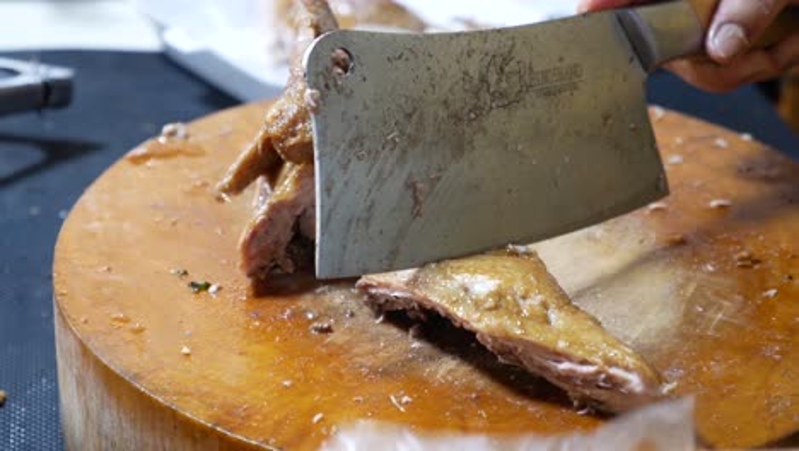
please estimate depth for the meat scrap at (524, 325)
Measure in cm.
86.0cm.
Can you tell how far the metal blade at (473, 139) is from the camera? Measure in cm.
93.6cm.
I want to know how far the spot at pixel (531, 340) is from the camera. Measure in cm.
85.1cm.
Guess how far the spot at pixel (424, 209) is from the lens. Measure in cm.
91.7cm.
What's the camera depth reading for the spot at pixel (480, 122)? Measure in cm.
93.7cm.
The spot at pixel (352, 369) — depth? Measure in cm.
88.1cm.
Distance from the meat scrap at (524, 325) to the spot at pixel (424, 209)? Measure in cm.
9.8cm.
